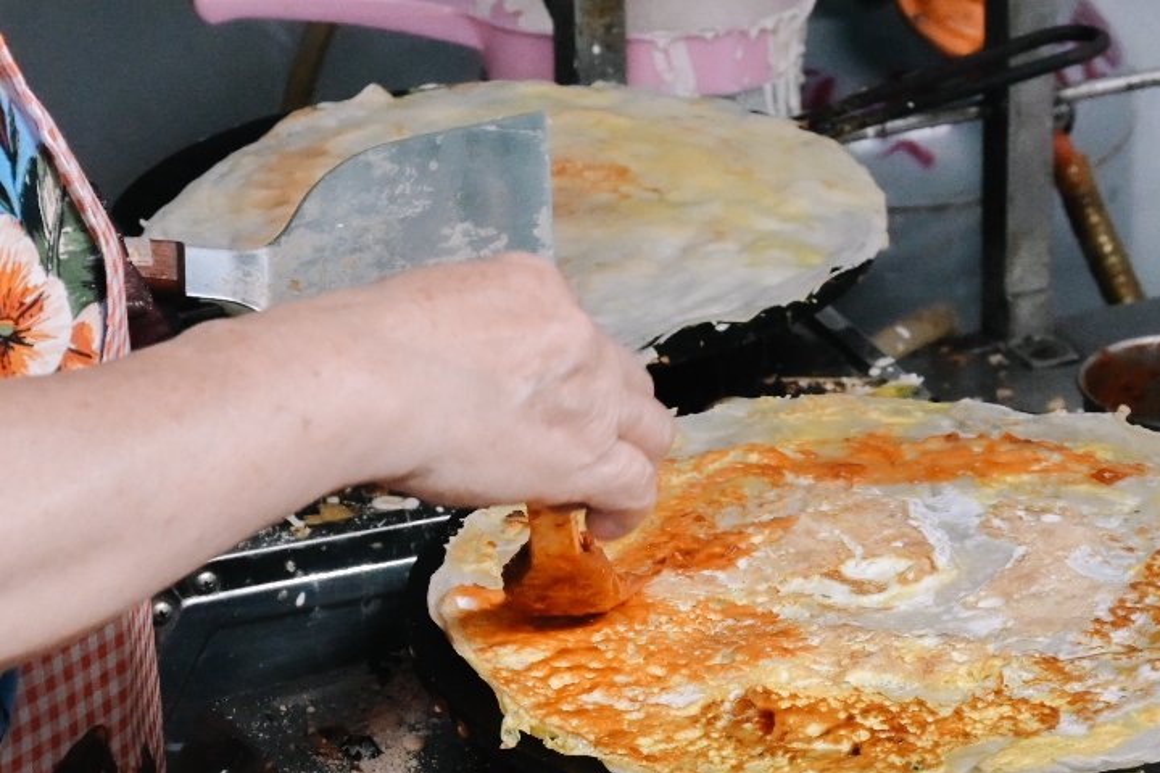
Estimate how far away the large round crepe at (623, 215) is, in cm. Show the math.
Edges: (146, 224), (887, 243)
Actual size ~ 39.9 cm
Size in the image = sqrt((887 - 146)**2 + (243 - 224)**2) = 741 px
Focal length ~ 4150 px
Depth = focal length * actual size / size in the image = 4150 * 39.9 / 741 = 223.5 cm
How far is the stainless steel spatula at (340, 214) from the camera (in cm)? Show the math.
Edges: (129, 259), (552, 179)
Actual size ~ 20.9 cm
Size in the image = sqrt((552 - 129)**2 + (259 - 179)**2) = 430 px
Depth = focal length * actual size / size in the image = 4150 * 20.9 / 430 = 201.7 cm
